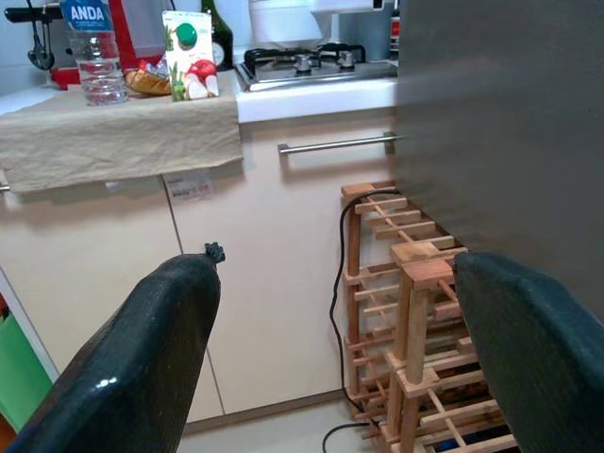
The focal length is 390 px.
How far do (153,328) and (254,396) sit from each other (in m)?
0.88

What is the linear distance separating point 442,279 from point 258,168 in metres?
0.33

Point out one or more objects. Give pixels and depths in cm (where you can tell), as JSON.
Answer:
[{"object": "juice carton", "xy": [187, 56], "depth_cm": 53.7}, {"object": "water bottle", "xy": [95, 48]}]

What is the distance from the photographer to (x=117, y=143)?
534mm

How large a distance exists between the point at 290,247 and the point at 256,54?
44.1 centimetres

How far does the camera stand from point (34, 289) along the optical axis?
25.08 inches

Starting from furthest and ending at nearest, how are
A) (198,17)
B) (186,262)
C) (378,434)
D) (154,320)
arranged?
1. (378,434)
2. (198,17)
3. (186,262)
4. (154,320)

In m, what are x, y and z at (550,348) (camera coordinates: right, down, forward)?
(0.041, 0.020, 0.064)

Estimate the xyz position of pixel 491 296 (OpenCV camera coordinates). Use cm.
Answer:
(4.0, 1.5, 8.3)

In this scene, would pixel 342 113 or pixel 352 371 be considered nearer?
pixel 342 113

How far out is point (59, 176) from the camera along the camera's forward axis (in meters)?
0.53

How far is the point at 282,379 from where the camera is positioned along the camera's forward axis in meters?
0.86

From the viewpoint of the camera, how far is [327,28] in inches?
33.09

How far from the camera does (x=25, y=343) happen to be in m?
0.69

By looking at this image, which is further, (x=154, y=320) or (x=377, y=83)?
(x=377, y=83)

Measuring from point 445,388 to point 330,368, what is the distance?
1.330 ft

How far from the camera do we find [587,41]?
27.6 cm

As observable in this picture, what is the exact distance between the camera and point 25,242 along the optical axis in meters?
0.59
